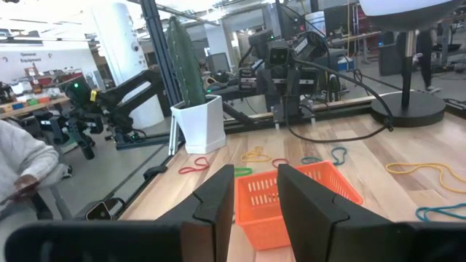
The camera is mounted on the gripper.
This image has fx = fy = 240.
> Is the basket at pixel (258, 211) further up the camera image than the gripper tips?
no
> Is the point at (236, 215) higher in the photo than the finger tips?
no
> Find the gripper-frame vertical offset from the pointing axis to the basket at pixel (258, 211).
down 19.7 centimetres
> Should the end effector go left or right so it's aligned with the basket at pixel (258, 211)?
right
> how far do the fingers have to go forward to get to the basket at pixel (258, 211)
21.6 centimetres
